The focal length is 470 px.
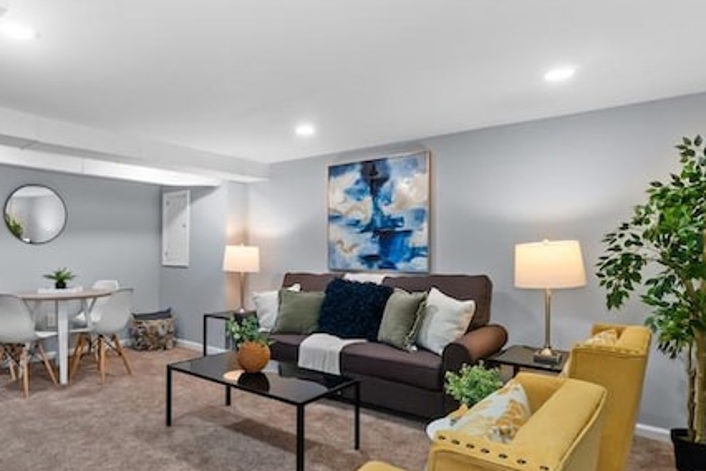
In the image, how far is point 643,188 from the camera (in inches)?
136

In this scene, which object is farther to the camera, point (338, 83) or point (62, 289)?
point (62, 289)

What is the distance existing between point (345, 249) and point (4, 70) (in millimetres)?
3085

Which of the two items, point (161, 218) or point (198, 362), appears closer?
point (198, 362)

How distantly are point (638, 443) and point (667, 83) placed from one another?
224 centimetres

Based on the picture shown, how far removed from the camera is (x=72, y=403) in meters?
3.39

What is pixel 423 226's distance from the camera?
4230 millimetres

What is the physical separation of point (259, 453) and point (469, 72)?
2520 mm

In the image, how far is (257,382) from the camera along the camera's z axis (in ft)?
9.19

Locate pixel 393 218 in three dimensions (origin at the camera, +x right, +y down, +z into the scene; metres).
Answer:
(0.34, -0.15, 4.39)

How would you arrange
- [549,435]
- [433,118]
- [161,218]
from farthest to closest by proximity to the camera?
[161,218] → [433,118] → [549,435]

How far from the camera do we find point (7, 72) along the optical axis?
2446 millimetres

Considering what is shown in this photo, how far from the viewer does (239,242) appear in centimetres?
542

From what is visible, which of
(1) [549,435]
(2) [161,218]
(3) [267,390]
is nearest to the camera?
(1) [549,435]

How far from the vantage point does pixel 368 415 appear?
11.4 ft

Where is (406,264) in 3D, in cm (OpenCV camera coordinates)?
(45, 26, 431)

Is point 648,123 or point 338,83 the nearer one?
point 338,83

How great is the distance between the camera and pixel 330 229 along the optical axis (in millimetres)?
4743

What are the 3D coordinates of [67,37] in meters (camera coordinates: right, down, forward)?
(-1.36, -0.95, 2.11)

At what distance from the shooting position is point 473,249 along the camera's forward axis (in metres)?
4.07

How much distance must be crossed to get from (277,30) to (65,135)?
231 cm

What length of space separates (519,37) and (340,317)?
2432mm

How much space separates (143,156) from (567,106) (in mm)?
3362
